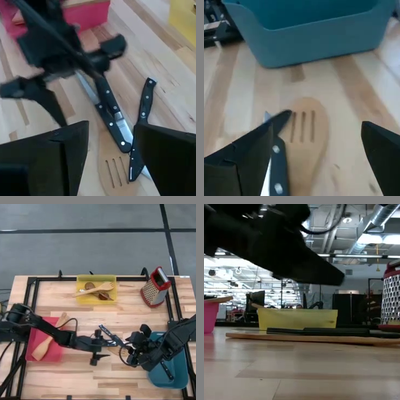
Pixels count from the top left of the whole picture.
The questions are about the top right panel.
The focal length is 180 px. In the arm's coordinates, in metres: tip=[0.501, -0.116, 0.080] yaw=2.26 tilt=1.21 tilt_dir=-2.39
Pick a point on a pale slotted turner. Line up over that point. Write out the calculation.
Pale slotted turner: pixel (305, 128)
Where the gripper would land: (329, 189)
Offset right in the picture ≈ -0.022 m
Offset up in the picture ≈ 0.074 m
Picture right, in the arm's axes = (cos(yaw), sin(yaw)) = (cos(2.26), sin(2.26)) = (-0.636, 0.772)
Picture up, in the arm's axes = (-sin(yaw), cos(yaw)) = (-0.772, -0.636)
Move = offset right · picture right + offset up · picture up = -0.022 · (-0.636, 0.772) + 0.074 · (-0.772, -0.636) = (-0.043, -0.064) m
Goal = tip + move = (0.501, -0.116) + (-0.043, -0.064) = (0.458, -0.180) m
Length of the move = √((-0.043)² + (-0.064)²) = 0.077 m
Lined up before moving (within 0.02 m)? 0.077 ≥ 0.02, so no
